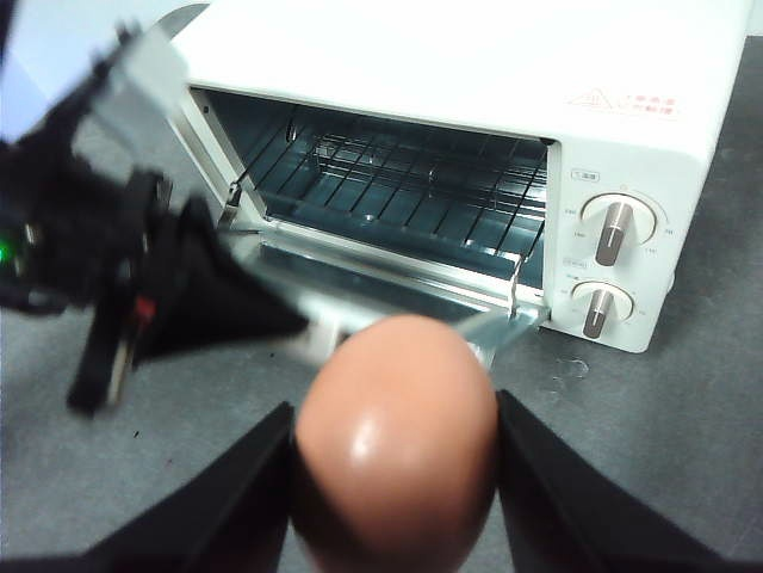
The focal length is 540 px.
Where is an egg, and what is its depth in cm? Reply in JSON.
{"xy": [396, 435], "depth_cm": 9.1}
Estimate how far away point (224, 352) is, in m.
0.470
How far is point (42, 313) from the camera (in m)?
0.251
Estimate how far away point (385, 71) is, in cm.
31.2
